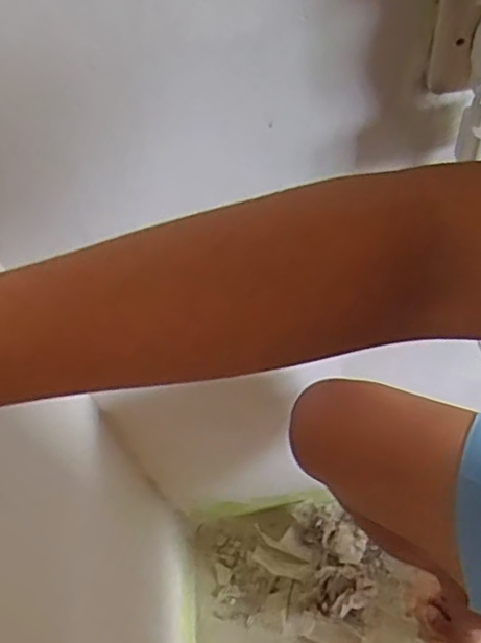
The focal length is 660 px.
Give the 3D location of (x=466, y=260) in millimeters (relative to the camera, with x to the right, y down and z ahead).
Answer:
(95, -26, 273)

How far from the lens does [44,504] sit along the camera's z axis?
0.851m

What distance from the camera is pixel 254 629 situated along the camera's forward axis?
1033 millimetres

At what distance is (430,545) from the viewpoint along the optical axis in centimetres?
63.7

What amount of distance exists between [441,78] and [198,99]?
15.7cm

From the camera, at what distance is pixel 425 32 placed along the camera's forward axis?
0.398 meters

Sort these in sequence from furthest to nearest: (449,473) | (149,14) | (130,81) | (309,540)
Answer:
1. (309,540)
2. (449,473)
3. (130,81)
4. (149,14)

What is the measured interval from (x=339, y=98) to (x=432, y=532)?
0.421 metres

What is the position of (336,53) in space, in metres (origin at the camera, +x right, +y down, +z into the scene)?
(0.060, -0.167, 0.407)

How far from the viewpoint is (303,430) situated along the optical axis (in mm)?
645

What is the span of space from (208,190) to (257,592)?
77.5 cm

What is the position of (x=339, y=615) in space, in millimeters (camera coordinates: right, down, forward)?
(148, 436, 985)

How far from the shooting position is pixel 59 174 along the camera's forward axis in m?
0.468

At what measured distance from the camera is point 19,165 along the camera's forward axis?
0.460m

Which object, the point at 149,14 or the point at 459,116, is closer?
the point at 149,14

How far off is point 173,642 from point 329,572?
0.799 feet

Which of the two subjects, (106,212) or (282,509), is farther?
(282,509)

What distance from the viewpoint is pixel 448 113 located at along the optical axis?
0.445 meters

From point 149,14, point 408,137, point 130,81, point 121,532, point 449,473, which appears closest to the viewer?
point 149,14

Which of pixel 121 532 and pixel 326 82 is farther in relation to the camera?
pixel 121 532

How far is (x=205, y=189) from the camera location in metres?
0.485

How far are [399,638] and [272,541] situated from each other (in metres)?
0.236

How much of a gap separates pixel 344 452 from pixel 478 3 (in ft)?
1.352
